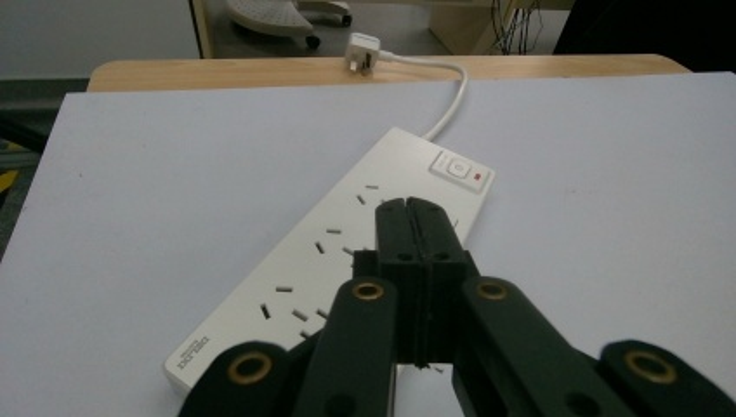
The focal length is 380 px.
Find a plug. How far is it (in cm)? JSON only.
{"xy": [363, 46], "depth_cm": 40.8}
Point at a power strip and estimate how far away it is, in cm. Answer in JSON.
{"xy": [275, 310], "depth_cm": 17.6}
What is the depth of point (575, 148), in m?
0.346
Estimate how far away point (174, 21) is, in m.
1.160
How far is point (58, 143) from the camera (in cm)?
26.2
